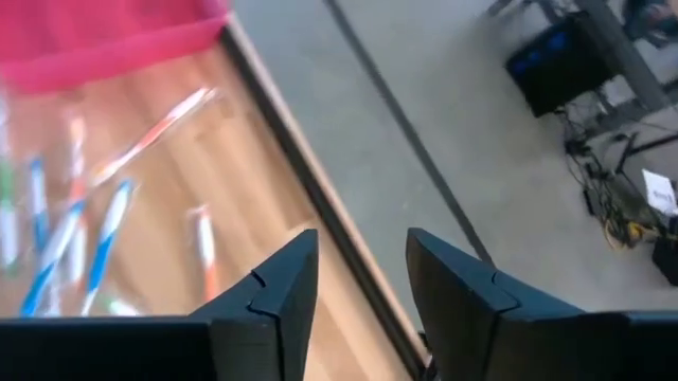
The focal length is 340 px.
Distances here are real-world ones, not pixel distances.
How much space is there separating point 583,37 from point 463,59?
70.0 centimetres

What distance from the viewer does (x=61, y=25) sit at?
401 mm

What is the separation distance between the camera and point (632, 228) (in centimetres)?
243.7

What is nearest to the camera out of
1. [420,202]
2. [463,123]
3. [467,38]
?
[420,202]

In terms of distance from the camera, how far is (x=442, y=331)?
0.081 m

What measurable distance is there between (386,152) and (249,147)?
4.245ft

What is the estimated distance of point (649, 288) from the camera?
7.747 feet

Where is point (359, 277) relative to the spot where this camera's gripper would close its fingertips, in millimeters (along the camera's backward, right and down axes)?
(-357, 19, 103)

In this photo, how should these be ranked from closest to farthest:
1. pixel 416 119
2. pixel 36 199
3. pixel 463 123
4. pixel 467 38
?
pixel 36 199, pixel 416 119, pixel 463 123, pixel 467 38

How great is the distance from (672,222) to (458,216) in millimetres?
1974

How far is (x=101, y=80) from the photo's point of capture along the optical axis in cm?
40.4

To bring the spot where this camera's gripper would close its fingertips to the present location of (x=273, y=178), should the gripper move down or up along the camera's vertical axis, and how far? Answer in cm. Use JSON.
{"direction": "up", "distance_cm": 3.1}

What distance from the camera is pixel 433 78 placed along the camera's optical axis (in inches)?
80.55

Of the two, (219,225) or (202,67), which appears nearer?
(219,225)

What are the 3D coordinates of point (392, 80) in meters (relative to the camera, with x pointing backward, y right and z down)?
(-1.881, 0.300, -0.584)

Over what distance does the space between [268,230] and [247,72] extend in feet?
0.738

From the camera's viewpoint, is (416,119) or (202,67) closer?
(202,67)

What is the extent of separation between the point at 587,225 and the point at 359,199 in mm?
1745

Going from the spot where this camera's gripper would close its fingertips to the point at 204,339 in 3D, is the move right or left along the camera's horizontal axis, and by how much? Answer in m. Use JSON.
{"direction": "left", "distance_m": 0.024}

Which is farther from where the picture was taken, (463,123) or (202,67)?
(463,123)

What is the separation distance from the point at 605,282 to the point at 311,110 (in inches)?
84.42

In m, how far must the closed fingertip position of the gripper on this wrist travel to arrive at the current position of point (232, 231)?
0.341

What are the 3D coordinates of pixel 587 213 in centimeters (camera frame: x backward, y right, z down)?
(-232.2, 170.0, 17.4)

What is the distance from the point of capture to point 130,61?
0.407 meters

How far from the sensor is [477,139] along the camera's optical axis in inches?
80.71

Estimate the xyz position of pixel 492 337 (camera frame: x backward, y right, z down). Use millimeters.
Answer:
(-61, 27, 27)

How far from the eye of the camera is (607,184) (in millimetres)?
2510
